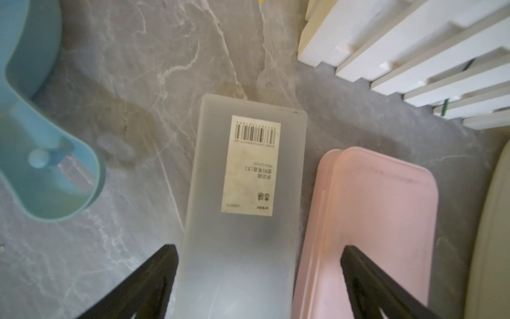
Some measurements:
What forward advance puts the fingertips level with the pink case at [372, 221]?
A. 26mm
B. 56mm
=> A
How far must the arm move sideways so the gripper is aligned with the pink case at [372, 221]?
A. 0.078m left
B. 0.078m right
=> B
